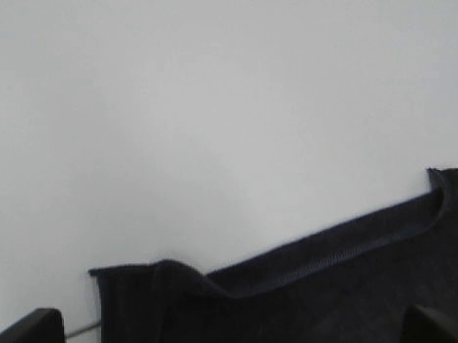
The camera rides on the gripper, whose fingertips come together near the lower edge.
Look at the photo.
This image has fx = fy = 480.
| jaw tips to the towel @ [333, 335] forward along the gripper's pointing direction | 172 millimetres |
| the towel @ [333, 335] lateral displacement from the gripper axis | right by 70 millimetres |
